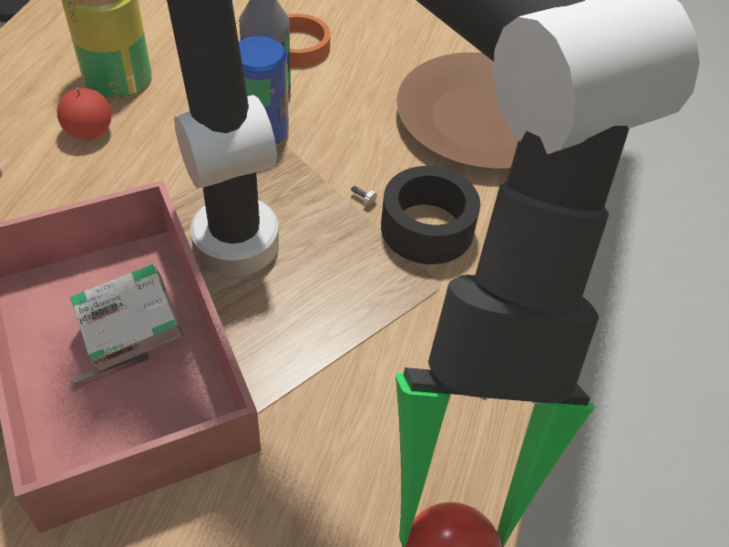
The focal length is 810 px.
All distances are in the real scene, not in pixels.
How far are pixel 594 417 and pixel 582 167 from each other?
1.24 metres

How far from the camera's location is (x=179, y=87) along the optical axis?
1.08 m

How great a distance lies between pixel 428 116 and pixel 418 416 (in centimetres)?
64.9

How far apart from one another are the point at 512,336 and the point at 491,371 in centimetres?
2.4

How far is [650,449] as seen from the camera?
1.53m

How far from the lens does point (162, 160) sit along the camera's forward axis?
989 mm

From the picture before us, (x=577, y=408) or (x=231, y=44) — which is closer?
(x=577, y=408)

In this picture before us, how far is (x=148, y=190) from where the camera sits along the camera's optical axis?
85.4cm

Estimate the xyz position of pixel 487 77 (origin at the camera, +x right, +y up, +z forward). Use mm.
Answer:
(170, 269, 1112)

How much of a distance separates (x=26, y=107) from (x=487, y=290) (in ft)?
2.62

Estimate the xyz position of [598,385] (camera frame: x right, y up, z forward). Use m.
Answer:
(0.466, -0.223, 1.614)

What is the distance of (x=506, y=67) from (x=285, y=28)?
1.967 ft

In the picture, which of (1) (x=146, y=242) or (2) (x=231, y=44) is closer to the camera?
(2) (x=231, y=44)

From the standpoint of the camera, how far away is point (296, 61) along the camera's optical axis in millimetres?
1111

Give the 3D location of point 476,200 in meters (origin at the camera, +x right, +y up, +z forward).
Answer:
(0.125, 0.082, 0.906)

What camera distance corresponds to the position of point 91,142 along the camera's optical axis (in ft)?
3.29

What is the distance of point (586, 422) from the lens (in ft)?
5.12

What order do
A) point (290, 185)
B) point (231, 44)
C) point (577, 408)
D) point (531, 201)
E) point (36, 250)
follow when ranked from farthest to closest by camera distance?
point (290, 185) → point (36, 250) → point (231, 44) → point (577, 408) → point (531, 201)

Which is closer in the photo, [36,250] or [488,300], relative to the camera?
[488,300]

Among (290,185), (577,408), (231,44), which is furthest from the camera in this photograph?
(290,185)

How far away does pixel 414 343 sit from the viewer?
33.07 inches

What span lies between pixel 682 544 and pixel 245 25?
1.13 metres

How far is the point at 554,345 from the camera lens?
1.530ft
